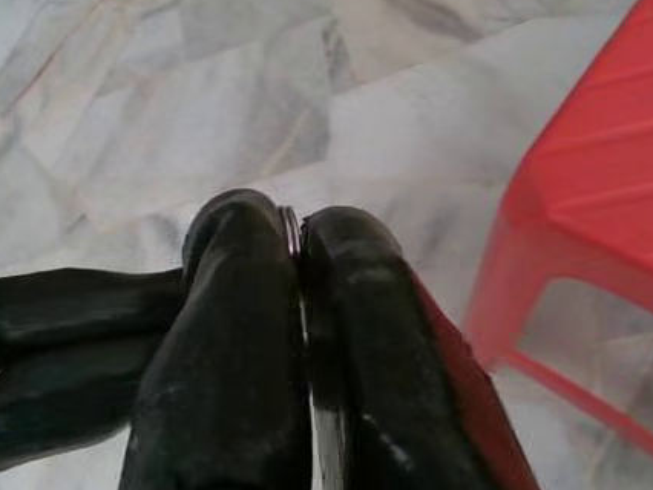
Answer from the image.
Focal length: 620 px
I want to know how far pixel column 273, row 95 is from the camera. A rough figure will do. 114 cm
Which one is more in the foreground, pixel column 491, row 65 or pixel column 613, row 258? pixel column 613, row 258
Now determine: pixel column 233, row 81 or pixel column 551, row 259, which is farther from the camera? pixel column 233, row 81
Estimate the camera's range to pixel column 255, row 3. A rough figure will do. 125 cm
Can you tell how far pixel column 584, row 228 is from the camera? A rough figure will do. 45 cm
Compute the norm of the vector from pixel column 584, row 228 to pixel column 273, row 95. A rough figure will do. 79 cm
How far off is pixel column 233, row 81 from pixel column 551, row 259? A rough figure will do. 84 cm
